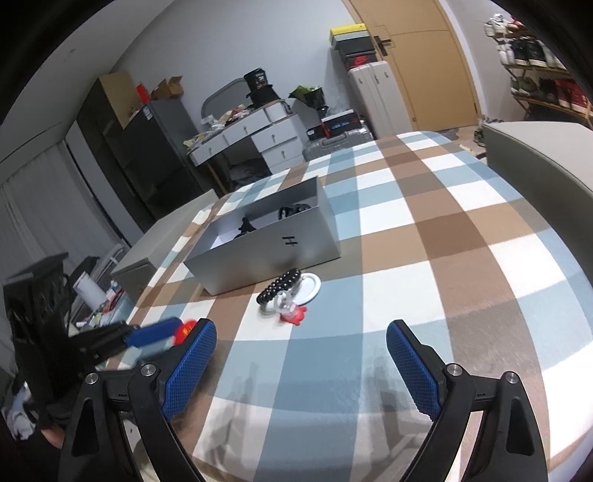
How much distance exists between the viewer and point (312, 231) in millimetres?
223

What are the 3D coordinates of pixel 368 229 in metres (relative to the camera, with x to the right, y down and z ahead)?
(0.076, -0.032, 0.257)

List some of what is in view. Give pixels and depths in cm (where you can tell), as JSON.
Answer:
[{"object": "badge", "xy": [186, 329]}, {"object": "bracelet", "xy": [280, 285]}, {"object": "box", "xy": [274, 244], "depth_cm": 23.3}]

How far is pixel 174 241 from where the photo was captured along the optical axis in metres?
0.556

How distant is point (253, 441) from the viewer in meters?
0.123

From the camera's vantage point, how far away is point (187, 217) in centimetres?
61.0

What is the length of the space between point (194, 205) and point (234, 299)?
525 mm

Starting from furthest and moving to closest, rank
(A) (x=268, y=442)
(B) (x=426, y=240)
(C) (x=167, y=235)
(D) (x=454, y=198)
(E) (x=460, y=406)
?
(C) (x=167, y=235) → (D) (x=454, y=198) → (B) (x=426, y=240) → (A) (x=268, y=442) → (E) (x=460, y=406)

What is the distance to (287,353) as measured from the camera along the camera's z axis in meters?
0.176

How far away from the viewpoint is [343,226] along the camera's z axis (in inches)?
11.18

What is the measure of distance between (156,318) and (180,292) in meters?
0.063

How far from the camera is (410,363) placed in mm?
80

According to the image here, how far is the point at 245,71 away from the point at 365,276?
2242mm

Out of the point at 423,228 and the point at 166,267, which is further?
the point at 166,267

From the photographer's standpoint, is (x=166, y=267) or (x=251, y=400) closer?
(x=251, y=400)

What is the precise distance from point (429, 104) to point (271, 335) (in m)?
2.282

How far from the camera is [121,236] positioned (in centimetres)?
251.1

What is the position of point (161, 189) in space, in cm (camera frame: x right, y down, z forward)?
(-145.2, -69.9, 195.2)
